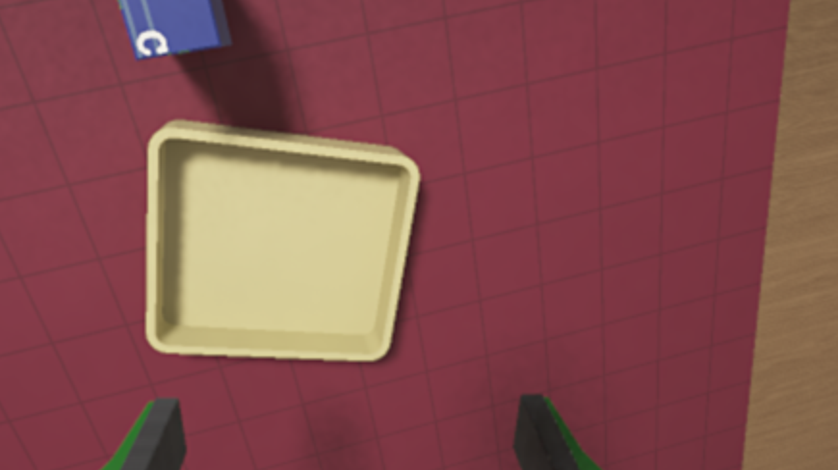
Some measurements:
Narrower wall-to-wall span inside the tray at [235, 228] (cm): 10.1
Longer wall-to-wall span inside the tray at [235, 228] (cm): 11.4
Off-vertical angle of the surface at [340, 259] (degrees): 90
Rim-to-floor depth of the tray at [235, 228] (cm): 2.2
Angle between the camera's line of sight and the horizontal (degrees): 67
